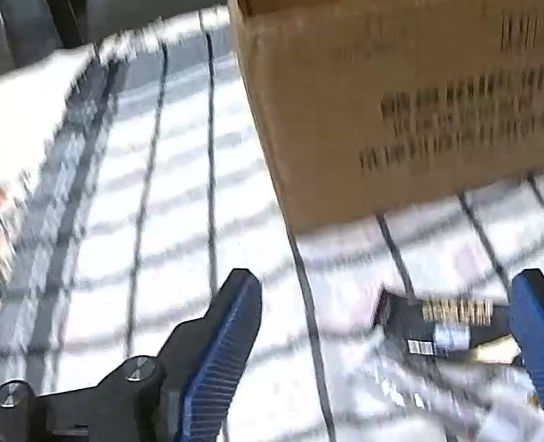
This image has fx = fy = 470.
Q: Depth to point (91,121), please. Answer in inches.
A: 19.7 inches
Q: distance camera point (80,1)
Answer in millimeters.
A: 3079 millimeters
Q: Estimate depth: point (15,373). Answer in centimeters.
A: 28.8 centimeters
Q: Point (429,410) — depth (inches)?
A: 8.4 inches
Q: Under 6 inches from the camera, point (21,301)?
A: no
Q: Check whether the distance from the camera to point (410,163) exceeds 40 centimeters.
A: no
